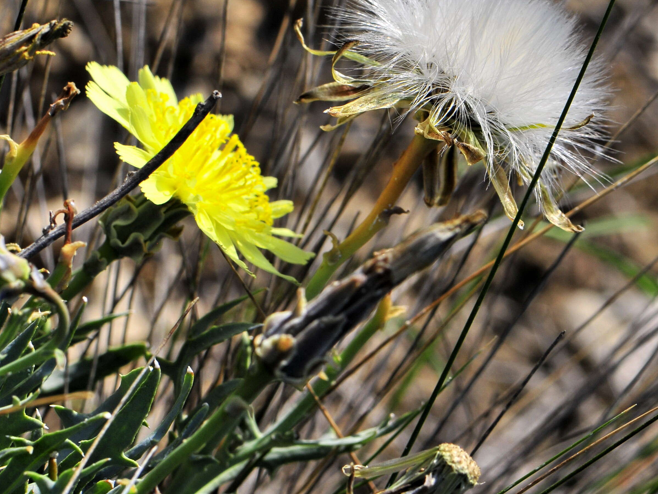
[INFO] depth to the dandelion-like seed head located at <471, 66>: 15.2 cm
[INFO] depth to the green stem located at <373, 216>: 14.3 cm
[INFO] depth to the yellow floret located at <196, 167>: 15.0 cm
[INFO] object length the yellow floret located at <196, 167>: 3.1 cm
